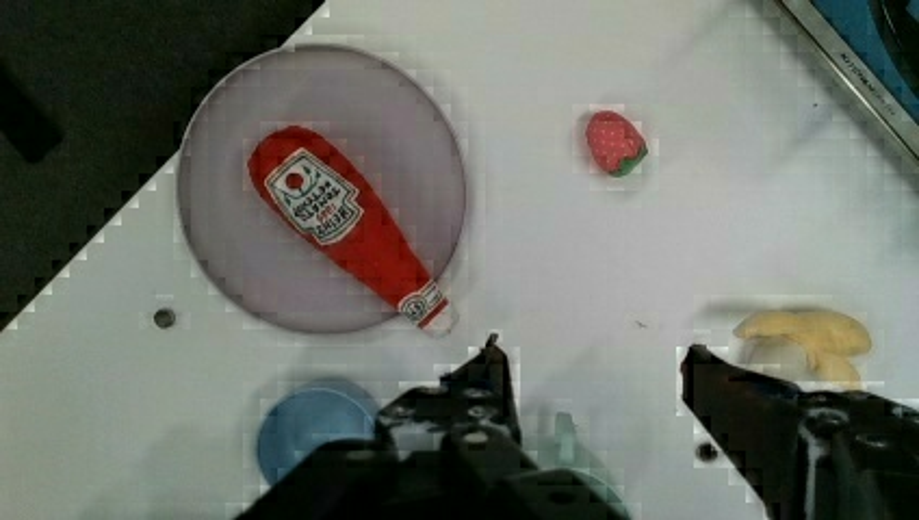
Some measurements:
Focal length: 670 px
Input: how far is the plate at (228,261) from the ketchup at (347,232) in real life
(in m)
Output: About 0.11 m, straight-line.
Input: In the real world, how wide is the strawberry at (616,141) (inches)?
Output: Maybe 2 in.
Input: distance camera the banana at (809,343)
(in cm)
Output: 58 cm or so.
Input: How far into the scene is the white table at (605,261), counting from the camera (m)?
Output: I'd say 0.59 m.
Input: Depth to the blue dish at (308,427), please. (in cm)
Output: Looks like 55 cm.
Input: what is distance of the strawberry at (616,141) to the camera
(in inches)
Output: I'd say 23 in.
